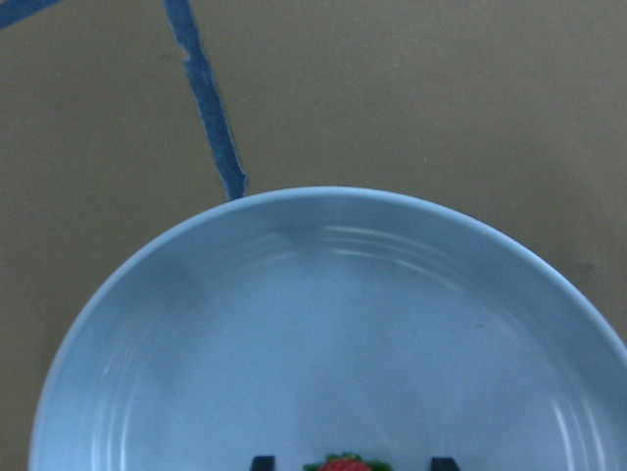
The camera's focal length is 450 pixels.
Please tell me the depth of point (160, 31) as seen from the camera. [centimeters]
17.0 centimeters.

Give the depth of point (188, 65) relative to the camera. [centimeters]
16.9 centimeters.

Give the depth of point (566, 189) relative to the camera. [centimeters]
14.8 centimeters.

